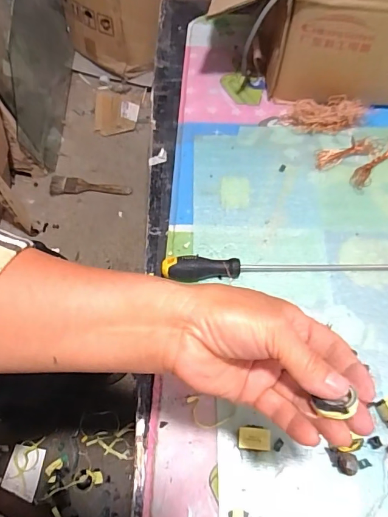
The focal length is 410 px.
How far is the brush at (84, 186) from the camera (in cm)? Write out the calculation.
Opposite edges: (49, 188), (131, 189)
True span across the view: about 19.6 cm
Span in the image = sqrt((131 - 49)^2 + (189 - 188)^2) = 82 px
Distance = focal length * true span / span in the image = 410 * 19.6 / 82 = 98.0 cm
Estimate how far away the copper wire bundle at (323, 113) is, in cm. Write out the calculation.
Opposite edges: (278, 120), (366, 110)
True span across the view: about 14.0 cm
Span in the image = sqrt((366 - 278)^2 + (120 - 110)^2) = 89 px
Distance = focal length * true span / span in the image = 410 * 14.0 / 89 = 64.5 cm
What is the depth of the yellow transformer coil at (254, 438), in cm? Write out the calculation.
Opposite edges: (237, 438), (270, 438)
True span across the view: about 3.3 cm
Span in the image = 270 - 237 = 33 px
Distance = focal length * true span / span in the image = 410 * 3.3 / 33 = 41.0 cm
